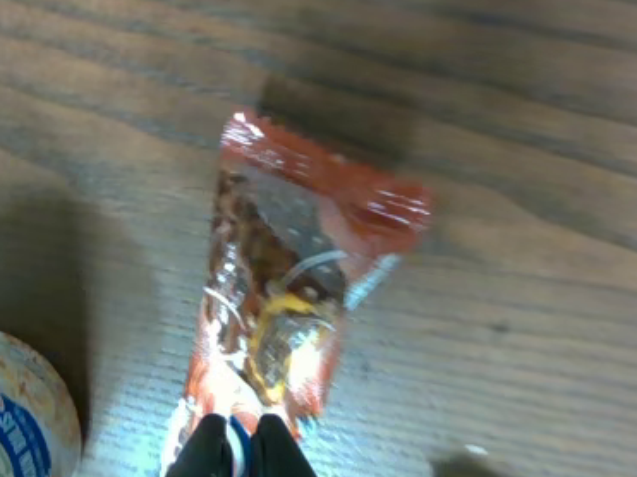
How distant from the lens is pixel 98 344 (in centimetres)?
15.7

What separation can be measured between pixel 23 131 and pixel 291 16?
8.2cm

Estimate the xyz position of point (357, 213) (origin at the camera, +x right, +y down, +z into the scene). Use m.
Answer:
(0.009, -0.006, 0.137)

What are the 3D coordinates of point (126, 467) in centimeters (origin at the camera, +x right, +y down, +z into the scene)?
(-5.8, 7.0, 16.1)

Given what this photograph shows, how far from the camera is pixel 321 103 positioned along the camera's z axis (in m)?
0.151

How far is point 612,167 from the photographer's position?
15.3cm

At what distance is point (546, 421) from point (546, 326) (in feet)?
0.087

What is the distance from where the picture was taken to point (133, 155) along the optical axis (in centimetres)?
15.1

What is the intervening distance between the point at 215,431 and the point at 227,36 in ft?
0.348

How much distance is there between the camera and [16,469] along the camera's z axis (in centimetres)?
11.9

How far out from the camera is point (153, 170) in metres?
0.152

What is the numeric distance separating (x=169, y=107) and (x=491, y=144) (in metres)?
0.086

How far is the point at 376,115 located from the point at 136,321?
0.088 meters

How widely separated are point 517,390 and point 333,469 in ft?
0.181

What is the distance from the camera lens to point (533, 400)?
0.160 metres

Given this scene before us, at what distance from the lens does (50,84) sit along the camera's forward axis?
0.149 m

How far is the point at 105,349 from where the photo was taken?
6.19 inches

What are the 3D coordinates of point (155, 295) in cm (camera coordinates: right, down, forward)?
(-4.7, 1.7, 15.6)
